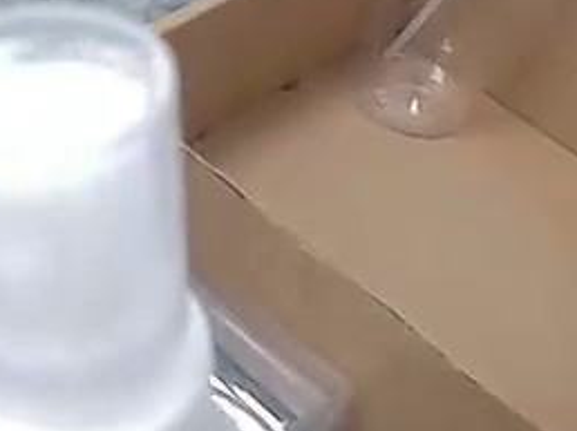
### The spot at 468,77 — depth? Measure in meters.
0.343 meters

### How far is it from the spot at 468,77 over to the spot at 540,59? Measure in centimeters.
2.3 centimeters

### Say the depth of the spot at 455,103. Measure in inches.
13.1 inches

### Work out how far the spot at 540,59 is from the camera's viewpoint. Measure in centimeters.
34.3 centimeters

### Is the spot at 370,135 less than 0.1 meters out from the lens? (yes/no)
no

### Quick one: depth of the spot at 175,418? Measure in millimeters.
99 millimeters

